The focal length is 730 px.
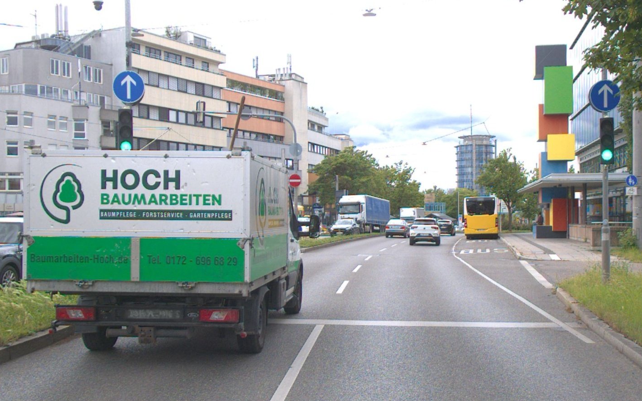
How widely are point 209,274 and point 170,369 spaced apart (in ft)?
5.22

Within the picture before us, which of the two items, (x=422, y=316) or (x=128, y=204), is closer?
(x=128, y=204)

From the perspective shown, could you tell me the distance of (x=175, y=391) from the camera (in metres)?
6.62

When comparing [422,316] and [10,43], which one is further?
[10,43]

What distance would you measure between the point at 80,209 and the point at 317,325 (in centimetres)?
474

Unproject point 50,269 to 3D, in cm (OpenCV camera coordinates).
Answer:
(-229, 56, 638)

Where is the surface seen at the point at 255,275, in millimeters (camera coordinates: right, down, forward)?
(-636, 694, 7158)

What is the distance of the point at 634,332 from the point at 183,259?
550 centimetres

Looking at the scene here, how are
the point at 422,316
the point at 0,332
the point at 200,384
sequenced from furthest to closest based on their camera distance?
the point at 422,316, the point at 0,332, the point at 200,384

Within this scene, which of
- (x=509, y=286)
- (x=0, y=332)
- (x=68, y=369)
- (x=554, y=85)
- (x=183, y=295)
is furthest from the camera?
(x=554, y=85)

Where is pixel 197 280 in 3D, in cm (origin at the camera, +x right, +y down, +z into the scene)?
(-105, 65, 633)

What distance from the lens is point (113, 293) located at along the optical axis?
253 inches

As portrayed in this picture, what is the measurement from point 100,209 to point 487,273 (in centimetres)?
1486

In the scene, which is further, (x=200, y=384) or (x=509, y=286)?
(x=509, y=286)

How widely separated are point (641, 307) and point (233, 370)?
6267mm

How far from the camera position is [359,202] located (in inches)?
3062

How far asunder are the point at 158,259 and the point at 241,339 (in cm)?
120

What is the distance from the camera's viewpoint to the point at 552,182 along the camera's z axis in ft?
144

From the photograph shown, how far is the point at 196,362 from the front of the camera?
7.83m

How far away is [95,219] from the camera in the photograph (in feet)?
20.9

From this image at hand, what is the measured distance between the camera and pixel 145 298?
21.0 ft

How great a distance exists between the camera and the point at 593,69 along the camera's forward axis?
10.7m

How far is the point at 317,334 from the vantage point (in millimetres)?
9551
